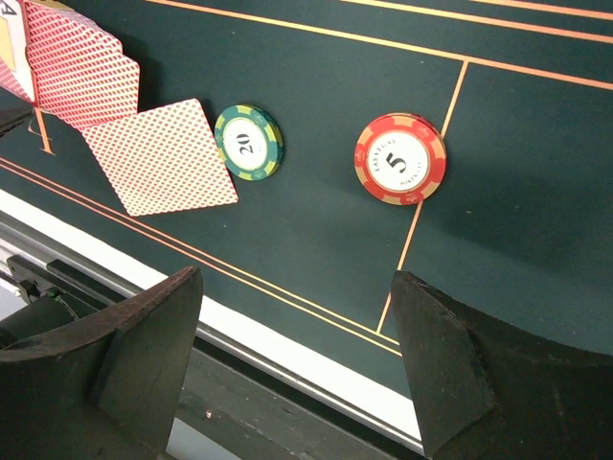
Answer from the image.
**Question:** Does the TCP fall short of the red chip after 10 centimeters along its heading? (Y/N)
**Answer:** N

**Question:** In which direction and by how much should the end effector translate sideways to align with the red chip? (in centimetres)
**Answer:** right by 4.5

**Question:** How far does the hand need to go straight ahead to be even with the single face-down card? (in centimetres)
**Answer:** 9.4

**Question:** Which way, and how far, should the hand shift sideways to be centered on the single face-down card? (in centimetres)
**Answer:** left by 8.2

